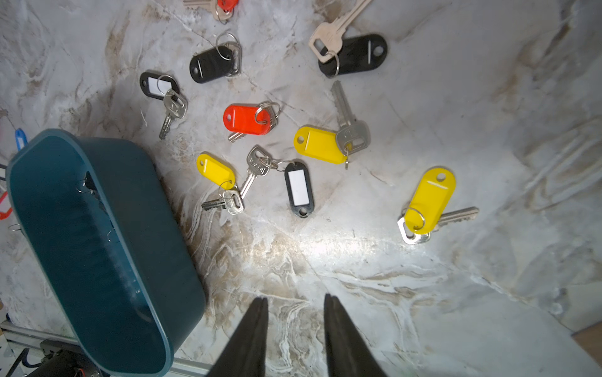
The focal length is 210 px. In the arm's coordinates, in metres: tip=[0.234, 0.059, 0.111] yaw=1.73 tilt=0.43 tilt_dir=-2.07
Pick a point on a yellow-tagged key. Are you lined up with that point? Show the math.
Yellow-tagged key: at (435, 189)
Spot straight below the gripper: (336, 225)
Error right in the picture ~ 0.072 m
Error up in the picture ~ 0.036 m
Picture right, in the arm's axes = (cos(yaw), sin(yaw)) = (cos(1.73), sin(1.73)) = (-0.159, 0.987)
Picture up, in the arm's axes = (-sin(yaw), cos(yaw)) = (-0.987, -0.159)
Move = error right * picture right + error up * picture up = 0.072 * (-0.159, 0.987) + 0.036 * (-0.987, -0.159) = (-0.047, 0.065) m
New position = tip + move = (0.234, 0.059) + (-0.047, 0.065) = (0.187, 0.124) m
Length of the move = sqrt((-0.047)**2 + 0.065**2) = 0.080 m
Lined up (within 0.02 m)? 0.080 >= 0.02, so no
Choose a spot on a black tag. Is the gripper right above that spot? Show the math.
Black tag: at (210, 67)
Spot straight below the gripper: (336, 225)
Error right in the picture ~ -0.117 m
Error up in the picture ~ 0.128 m
Picture right, in the arm's axes = (cos(yaw), sin(yaw)) = (cos(1.73), sin(1.73)) = (-0.159, 0.987)
Picture up, in the arm's axes = (-sin(yaw), cos(yaw)) = (-0.987, -0.159)
Move = error right * picture right + error up * picture up = -0.117 * (-0.159, 0.987) + 0.128 * (-0.987, -0.159) = (-0.108, -0.136) m
New position = tip + move = (0.234, 0.059) + (-0.108, -0.136) = (0.126, -0.077) m
Length of the move = sqrt((-0.108)**2 + (-0.136)**2) = 0.174 m
Lined up (within 0.02 m)? 0.174 >= 0.02, so no
